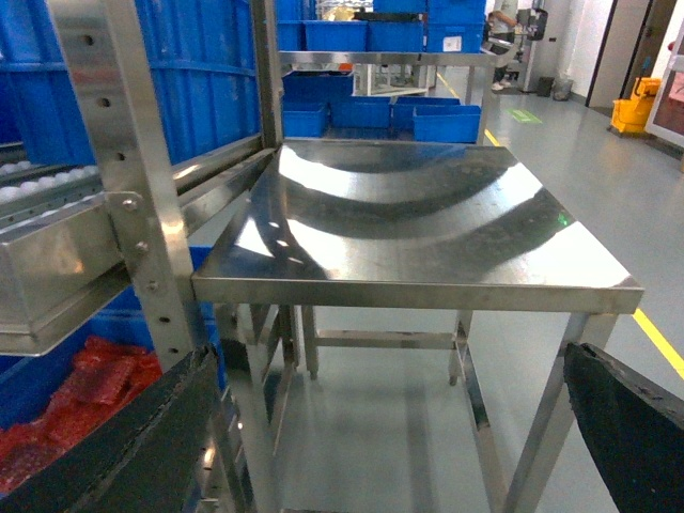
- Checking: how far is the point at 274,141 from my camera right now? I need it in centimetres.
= 104
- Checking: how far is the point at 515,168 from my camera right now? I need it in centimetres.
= 91
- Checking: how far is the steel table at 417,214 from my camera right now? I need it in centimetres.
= 70
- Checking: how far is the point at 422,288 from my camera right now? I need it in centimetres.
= 52
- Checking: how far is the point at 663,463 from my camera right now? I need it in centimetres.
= 7
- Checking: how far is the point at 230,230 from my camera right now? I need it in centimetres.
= 64
